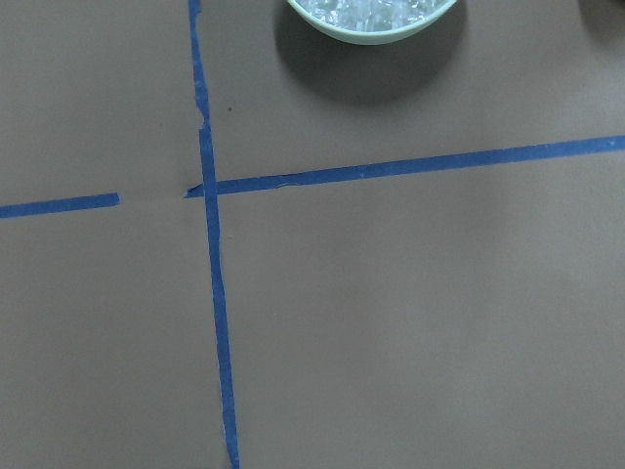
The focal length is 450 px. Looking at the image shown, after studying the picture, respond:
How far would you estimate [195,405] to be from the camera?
34.0 centimetres

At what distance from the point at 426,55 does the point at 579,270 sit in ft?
0.604

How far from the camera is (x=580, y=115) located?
31.0cm

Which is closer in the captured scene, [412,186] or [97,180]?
[412,186]

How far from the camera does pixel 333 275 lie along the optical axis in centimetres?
32.9

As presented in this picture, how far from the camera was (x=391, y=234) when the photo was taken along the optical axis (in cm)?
32.4

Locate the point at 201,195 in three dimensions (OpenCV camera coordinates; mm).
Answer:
(-84, -28, 339)

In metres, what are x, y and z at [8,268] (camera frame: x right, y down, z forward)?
(-0.241, 0.028, 0.356)

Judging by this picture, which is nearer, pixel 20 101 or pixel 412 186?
pixel 412 186

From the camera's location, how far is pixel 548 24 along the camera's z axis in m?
0.312

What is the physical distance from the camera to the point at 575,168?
0.311m

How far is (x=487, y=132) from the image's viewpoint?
1.039ft

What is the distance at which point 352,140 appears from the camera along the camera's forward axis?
0.327m

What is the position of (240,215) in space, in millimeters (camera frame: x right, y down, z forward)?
(-54, -13, 336)

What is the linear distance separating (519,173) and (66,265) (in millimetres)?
343

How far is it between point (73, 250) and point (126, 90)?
13.0 cm

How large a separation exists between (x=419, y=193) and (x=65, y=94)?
281mm

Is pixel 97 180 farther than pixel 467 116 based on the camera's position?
Yes

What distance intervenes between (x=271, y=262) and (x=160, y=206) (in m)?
0.095

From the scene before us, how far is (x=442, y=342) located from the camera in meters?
0.321

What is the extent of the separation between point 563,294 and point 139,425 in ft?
1.068
